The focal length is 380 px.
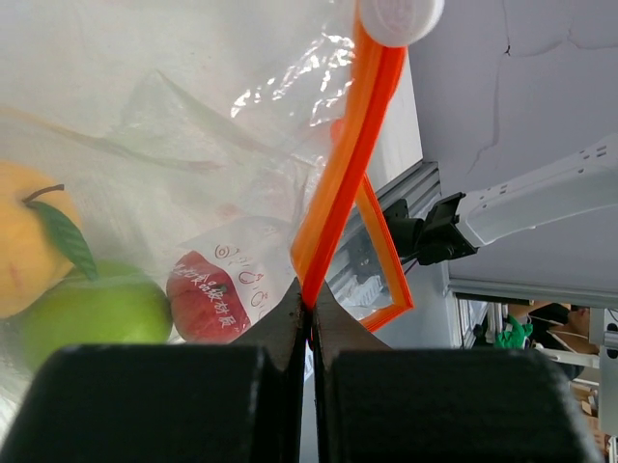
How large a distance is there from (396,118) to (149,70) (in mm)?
454

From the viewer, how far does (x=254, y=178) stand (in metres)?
0.397

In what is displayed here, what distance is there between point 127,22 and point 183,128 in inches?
3.45

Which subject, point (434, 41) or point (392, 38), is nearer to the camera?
point (392, 38)

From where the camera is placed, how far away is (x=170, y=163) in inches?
12.72

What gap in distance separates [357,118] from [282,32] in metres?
0.370

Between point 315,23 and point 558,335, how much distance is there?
4.865 feet

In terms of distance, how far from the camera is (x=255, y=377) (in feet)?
0.120

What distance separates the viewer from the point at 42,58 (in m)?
0.237

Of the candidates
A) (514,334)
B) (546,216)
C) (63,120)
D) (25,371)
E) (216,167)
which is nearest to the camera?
(25,371)

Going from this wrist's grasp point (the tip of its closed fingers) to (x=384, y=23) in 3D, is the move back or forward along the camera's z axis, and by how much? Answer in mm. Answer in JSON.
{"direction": "back", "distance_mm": 62}

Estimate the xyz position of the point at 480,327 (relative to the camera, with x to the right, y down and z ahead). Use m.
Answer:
(0.534, 0.296, 1.193)

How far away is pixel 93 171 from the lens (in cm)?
27.0

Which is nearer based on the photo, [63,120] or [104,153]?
[63,120]

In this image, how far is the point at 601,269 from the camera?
721 mm

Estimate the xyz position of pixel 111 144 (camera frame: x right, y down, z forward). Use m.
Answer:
(-0.151, -0.068, 0.282)

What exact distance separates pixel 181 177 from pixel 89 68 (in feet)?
0.341

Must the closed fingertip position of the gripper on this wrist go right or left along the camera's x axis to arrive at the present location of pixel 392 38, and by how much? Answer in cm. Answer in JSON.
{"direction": "right", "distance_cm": 2.1}

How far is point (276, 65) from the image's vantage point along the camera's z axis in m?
0.413

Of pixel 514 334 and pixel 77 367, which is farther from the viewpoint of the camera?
pixel 514 334

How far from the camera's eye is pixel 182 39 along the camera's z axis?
32.3 centimetres

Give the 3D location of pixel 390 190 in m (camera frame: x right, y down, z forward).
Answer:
(0.135, -0.076, 0.654)

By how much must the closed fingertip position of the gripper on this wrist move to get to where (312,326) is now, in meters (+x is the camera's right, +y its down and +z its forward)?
(0.002, 0.005, -0.057)

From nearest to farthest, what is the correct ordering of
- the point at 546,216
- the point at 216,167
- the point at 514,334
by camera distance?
the point at 216,167 < the point at 546,216 < the point at 514,334

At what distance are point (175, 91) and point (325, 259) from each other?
27.5 cm

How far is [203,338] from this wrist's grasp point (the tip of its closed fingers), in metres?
0.129

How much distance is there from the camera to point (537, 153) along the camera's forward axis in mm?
709
